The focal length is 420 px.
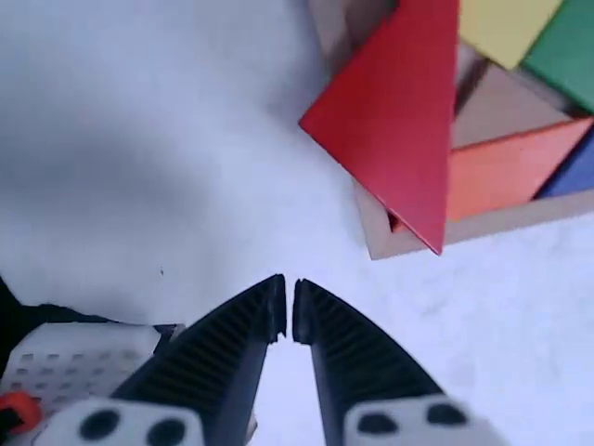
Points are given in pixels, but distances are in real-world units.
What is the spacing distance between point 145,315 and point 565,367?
18.6 centimetres

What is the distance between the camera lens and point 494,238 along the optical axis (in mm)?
163

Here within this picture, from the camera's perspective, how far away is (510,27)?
0.410ft

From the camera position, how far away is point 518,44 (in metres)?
0.13

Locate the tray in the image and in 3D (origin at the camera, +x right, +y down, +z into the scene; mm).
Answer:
(501,223), at (71, 0, 154)

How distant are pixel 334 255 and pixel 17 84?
4.94 inches

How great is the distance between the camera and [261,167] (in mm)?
151

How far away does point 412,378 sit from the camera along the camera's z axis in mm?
86

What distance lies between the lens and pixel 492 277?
17.0 centimetres

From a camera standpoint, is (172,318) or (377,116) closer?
(377,116)

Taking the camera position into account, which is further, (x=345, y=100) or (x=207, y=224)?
(x=207, y=224)

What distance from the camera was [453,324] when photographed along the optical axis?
0.18 meters

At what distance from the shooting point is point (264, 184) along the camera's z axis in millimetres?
153

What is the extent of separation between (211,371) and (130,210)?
0.09 meters

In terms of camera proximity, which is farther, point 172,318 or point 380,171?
point 172,318

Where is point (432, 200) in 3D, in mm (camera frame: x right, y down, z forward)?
(41, -8, 136)

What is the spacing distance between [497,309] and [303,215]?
92mm

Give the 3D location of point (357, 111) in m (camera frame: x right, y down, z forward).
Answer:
(0.015, -0.034, 0.126)
